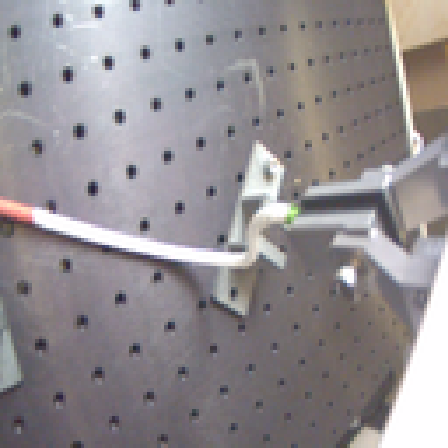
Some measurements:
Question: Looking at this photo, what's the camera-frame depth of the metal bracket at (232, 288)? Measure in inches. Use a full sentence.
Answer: The distance between the lens and the metal bracket at (232, 288) is 9.9 inches.

